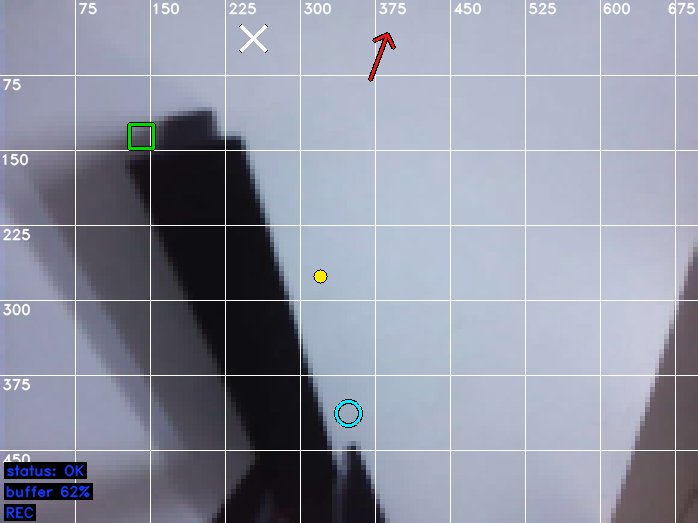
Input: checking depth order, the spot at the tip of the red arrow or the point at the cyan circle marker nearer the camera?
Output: the spot at the tip of the red arrow
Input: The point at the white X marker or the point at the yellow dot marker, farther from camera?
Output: the point at the yellow dot marker
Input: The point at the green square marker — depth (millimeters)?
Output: about 69 millimetres
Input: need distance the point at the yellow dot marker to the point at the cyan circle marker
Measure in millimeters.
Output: about 37 millimetres
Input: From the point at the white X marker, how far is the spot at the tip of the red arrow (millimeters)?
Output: about 19 millimetres
